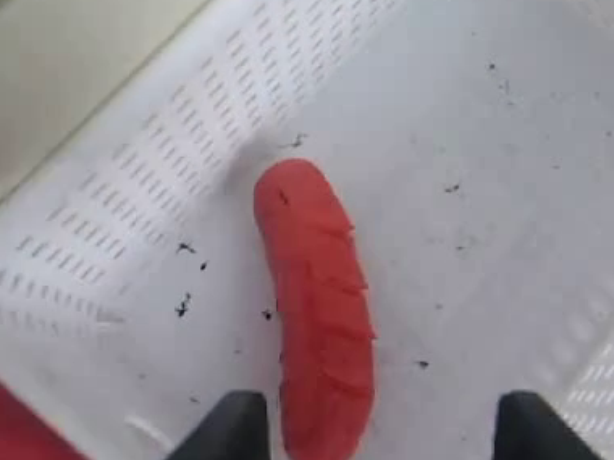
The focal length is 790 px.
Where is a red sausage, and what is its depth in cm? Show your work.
Location: (319, 310)
Opposite edges: (280, 319), (368, 309)
Size in pixels = √((368 − 280)² + (319 − 309)²) = 89 px
Actual size ≈ 2.7 cm
Depth = focal length × actual size / size in pixels = 790 × 2.7 / 89 = 24.0 cm
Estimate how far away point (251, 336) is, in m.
0.25
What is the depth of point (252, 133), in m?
0.25
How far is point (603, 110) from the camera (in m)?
0.28
